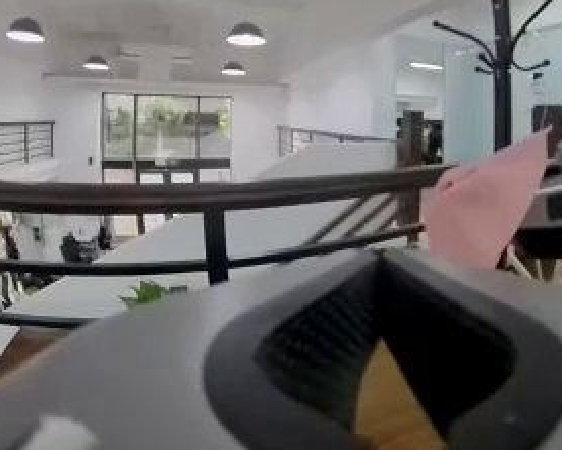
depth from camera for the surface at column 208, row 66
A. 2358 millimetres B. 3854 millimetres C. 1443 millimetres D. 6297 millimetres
D. 6297 millimetres
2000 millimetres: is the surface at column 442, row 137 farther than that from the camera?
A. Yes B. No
A. Yes
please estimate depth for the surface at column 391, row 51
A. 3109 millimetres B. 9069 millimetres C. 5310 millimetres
A. 3109 millimetres
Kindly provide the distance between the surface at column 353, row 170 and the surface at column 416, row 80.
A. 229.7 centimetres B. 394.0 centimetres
A. 229.7 centimetres
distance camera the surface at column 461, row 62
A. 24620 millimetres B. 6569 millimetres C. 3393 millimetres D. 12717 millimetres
C. 3393 millimetres
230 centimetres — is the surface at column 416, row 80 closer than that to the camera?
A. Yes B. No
B. No
